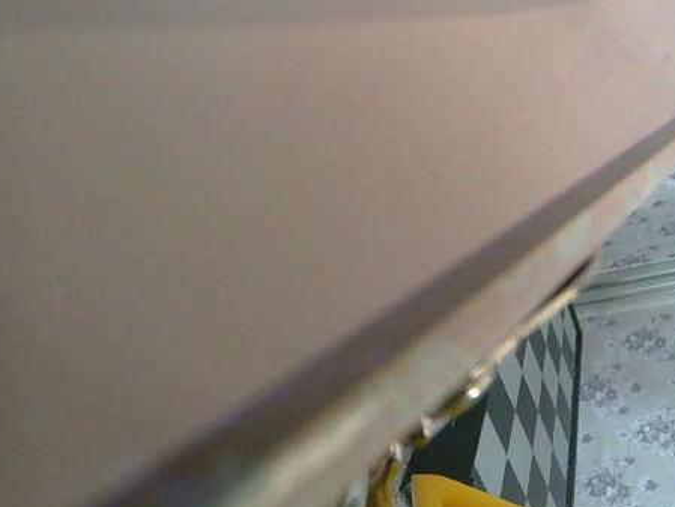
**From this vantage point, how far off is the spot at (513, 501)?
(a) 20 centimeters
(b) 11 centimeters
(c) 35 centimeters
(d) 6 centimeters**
c

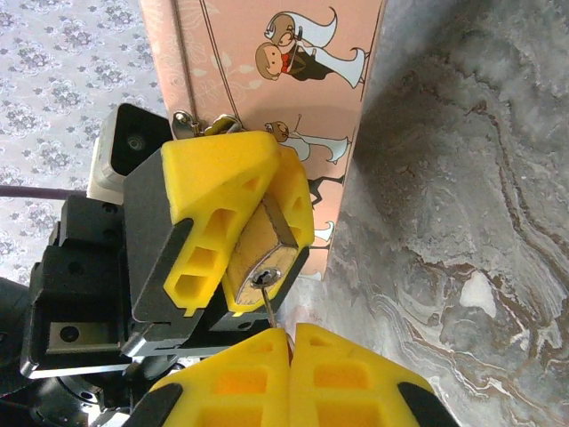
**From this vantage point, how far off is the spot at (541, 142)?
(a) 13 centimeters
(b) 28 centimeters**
a

